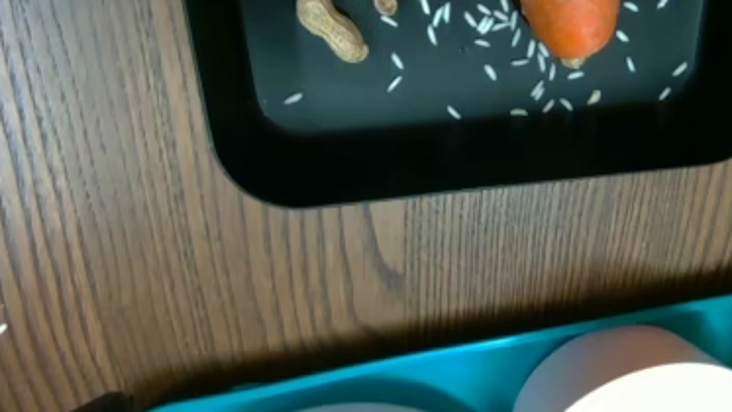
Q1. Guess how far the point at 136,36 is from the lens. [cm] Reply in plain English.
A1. It's 21.6 cm away.

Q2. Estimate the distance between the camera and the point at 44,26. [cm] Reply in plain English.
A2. Roughly 21.3 cm.

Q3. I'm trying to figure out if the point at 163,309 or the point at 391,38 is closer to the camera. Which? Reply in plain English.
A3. Closer: the point at 391,38

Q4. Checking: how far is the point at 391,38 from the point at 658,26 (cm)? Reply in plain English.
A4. Best guess: 9.9 cm.

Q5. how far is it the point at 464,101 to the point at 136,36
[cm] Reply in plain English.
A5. Somewhere around 11.1 cm.

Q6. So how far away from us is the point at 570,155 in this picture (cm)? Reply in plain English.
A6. The camera is 21.9 cm from the point at 570,155.

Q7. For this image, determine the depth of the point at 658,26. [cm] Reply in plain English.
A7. Depth: 22.2 cm.

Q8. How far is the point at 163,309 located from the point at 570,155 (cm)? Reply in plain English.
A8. About 16.7 cm apart.

